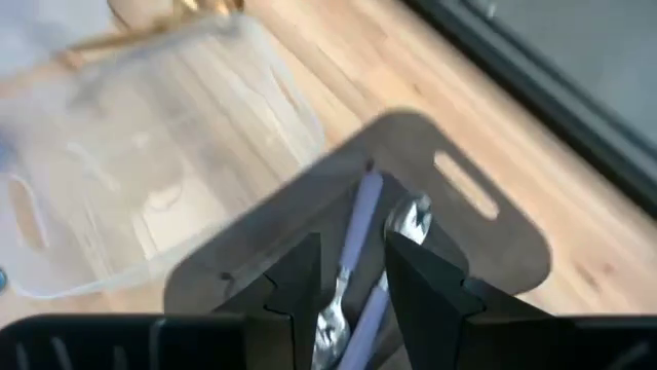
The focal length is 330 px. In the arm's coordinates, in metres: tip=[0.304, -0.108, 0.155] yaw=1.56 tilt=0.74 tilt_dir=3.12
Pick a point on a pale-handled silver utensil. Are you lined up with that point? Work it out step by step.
Pale-handled silver utensil: pixel (354, 242)
Going straight down, the gripper lands at: (338, 286)
Error right in the image ≈ 0.014 m
Error up in the image ≈ 0.034 m
Image right, in the arm's axes = (cos(yaw), sin(yaw)) = (cos(1.56), sin(1.56)) = (0.011, 1.000)
Image up, in the arm's axes = (-sin(yaw), cos(yaw)) = (-1.000, 0.011)
Move = error right * image right + error up * image up = 0.014 * (0.011, 1.000) + 0.034 * (-1.000, 0.011) = (-0.034, 0.014) m
Target = tip + move = (0.304, -0.108) + (-0.034, 0.014) = (0.270, -0.094) m
Length of the move = sqrt((-0.034)^2 + 0.014^2) = 0.037 m
Lined up (within 0.02 m)? 0.037 >= 0.02, so no
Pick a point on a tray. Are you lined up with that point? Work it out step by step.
Tray: pixel (462, 220)
Going straight down, the gripper lands at: (338, 286)
Error right in the image ≈ 0.097 m
Error up in the image ≈ 0.049 m
Image right, in the arm's axes = (cos(yaw), sin(yaw)) = (cos(1.56), sin(1.56)) = (0.011, 1.000)
Image up, in the arm's axes = (-sin(yaw), cos(yaw)) = (-1.000, 0.011)
Move = error right * image right + error up * image up = 0.097 * (0.011, 1.000) + 0.049 * (-1.000, 0.011) = (-0.048, 0.098) m
Target = tip + move = (0.304, -0.108) + (-0.048, 0.098) = (0.256, -0.010) m
Length of the move = sqrt((-0.048)^2 + 0.098^2) = 0.109 m
Lined up (within 0.02 m)? 0.109 >= 0.02, so no
